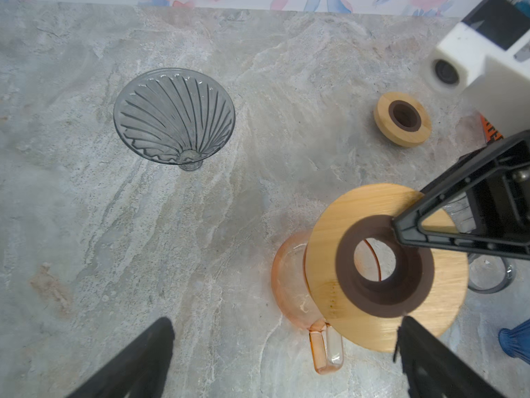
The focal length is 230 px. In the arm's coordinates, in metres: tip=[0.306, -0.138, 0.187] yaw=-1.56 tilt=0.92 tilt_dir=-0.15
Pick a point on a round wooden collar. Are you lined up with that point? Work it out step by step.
Round wooden collar: pixel (424, 291)
Where the gripper would land if lowered straight down: (251, 318)
Gap right in the image ≈ 0.095 m
Gap up in the image ≈ 0.015 m
Image right, in the arm's axes = (cos(yaw), sin(yaw)) = (cos(-1.56), sin(-1.56)) = (0.011, -1.000)
Image up, in the arm's axes = (-sin(yaw), cos(yaw)) = (1.000, 0.011)
Move = gap right × image right + gap up × image up = 0.095 × (0.011, -1.000) + 0.015 × (1.000, 0.011) = (0.016, -0.095) m
New position = tip + move = (0.306, -0.138) + (0.016, -0.095) = (0.322, -0.233) m
Distance to move = √(0.016² + (-0.095)²) = 0.096 m
Lined up (within 0.02 m)? 0.096 ≥ 0.02, so no
